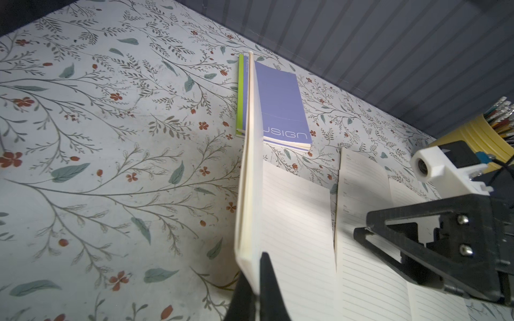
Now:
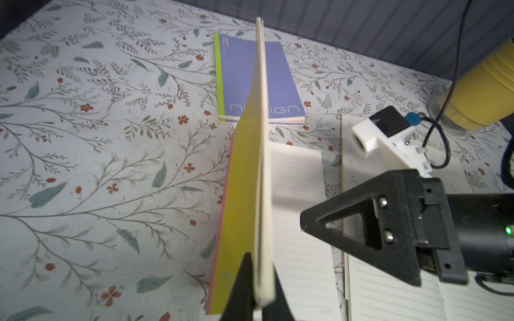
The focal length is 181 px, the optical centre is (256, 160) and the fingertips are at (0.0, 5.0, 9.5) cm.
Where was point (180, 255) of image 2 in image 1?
[188, 252]
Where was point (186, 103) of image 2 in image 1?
[208, 111]
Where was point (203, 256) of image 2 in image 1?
[209, 257]
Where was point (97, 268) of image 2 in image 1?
[109, 251]
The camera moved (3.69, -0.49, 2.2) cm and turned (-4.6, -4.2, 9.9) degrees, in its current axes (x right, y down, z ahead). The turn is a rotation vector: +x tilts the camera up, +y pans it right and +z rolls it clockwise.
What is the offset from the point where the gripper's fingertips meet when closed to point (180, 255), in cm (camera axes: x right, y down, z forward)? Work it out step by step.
Same point in image 1: (188, 252)
Lens distortion: small
Without the rotation = (188, 252) rotated by (4.6, 4.2, -9.9) degrees = (219, 241)
Shift in x = 219 − 180 = 39 px
Pixels from centre = 219 − 256 = -37 px
Depth = (focal length × move right − pixels from centre × move ahead) ÷ shift = (181 × 3.69 − (-37) × 2.2) ÷ 39 = (667.89 − (-81.4)) ÷ 39 = 749.29 ÷ 39 = 19.2 cm
Right of the camera ≈ -8.1 cm
Down from the camera ≈ 9.5 cm
From the fingertips = (right, down, depth) − fingertips = (-8.1, 9.5, 19.2) − (0.0, 5.0, 9.5) = (-8.1, 4.5, 9.7) cm
Would closing now pinch that exact spot? no
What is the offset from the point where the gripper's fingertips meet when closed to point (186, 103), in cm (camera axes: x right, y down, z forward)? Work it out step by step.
Same point in image 1: (208, 111)
Lens distortion: small
Without the rotation = (208, 111) rotated by (4.6, 4.2, -9.9) degrees = (212, 104)
Shift in x = 212 − 186 = 26 px
Pixels from centre = 212 − 256 = -44 px
Depth = (focal length × move right − pixels from centre × move ahead) ÷ shift = (181 × 3.69 − (-44) × 2.2) ÷ 26 = (667.89 − (-96.8)) ÷ 26 = 764.69 ÷ 26 = 29.4 cm
Right of the camera ≈ -11.4 cm
Down from the camera ≈ -8.7 cm
From the fingertips = (right, down, depth) − fingertips = (-11.4, -8.7, 29.4) − (0.0, 5.0, 9.5) = (-11.4, -13.7, 19.9) cm
Would closing now pinch that exact spot? no
